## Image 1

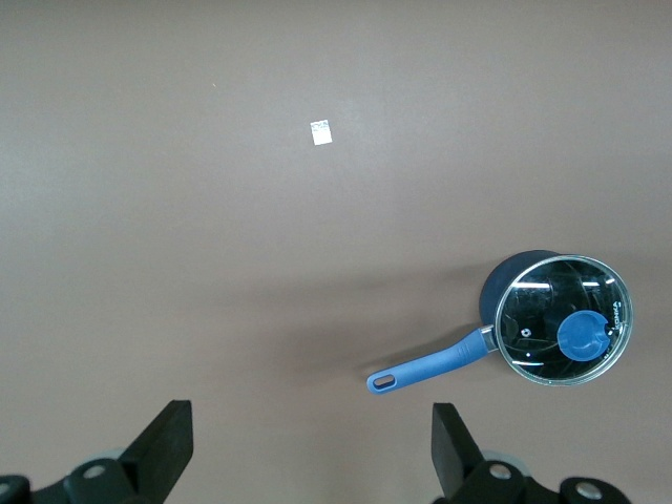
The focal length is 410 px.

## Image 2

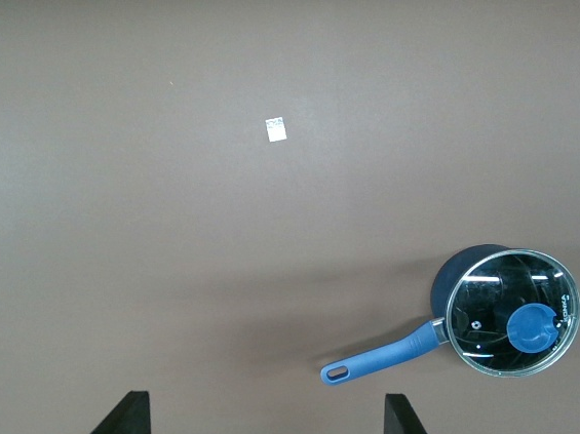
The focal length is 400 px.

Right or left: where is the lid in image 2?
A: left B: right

B

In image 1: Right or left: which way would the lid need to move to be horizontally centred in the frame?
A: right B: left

B

